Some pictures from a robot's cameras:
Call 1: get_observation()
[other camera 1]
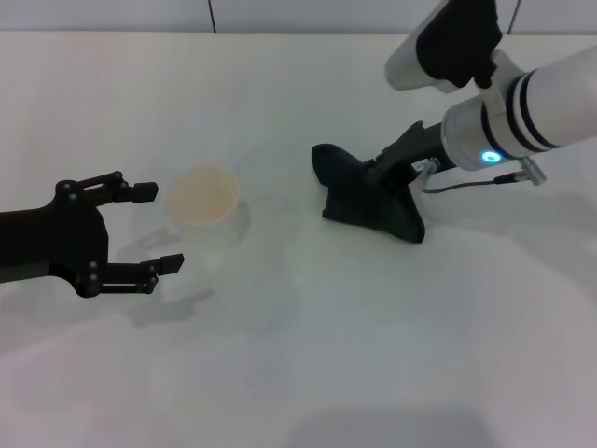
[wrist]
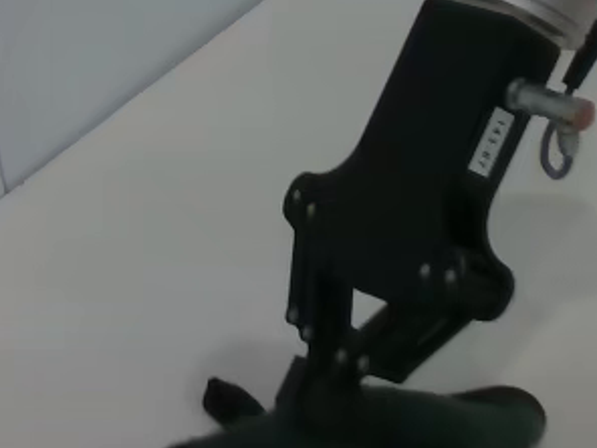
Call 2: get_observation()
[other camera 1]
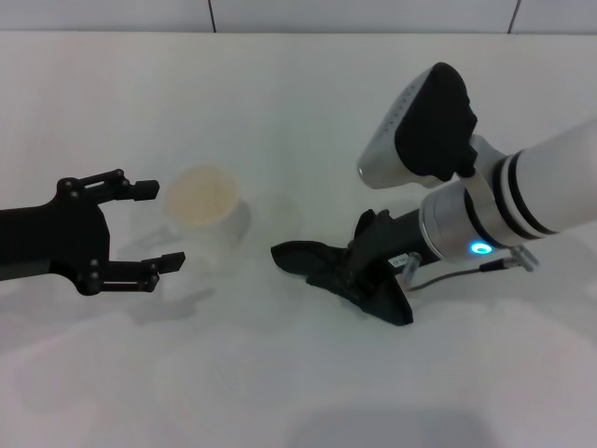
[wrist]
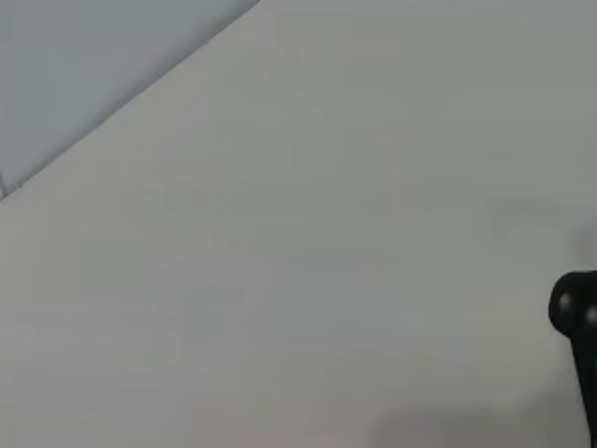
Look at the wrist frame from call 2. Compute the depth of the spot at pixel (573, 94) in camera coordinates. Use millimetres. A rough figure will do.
Approximately 733 mm.
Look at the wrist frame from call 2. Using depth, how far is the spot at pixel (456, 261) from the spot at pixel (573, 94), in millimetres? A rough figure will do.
Approximately 207 mm.
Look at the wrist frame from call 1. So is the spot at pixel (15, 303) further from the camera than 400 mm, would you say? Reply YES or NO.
YES.
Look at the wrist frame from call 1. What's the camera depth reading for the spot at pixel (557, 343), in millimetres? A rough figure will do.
Approximately 507 mm.
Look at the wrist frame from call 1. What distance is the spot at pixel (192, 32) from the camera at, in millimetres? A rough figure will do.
Approximately 870 mm.
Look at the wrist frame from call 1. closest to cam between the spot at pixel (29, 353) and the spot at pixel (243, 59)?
The spot at pixel (29, 353).
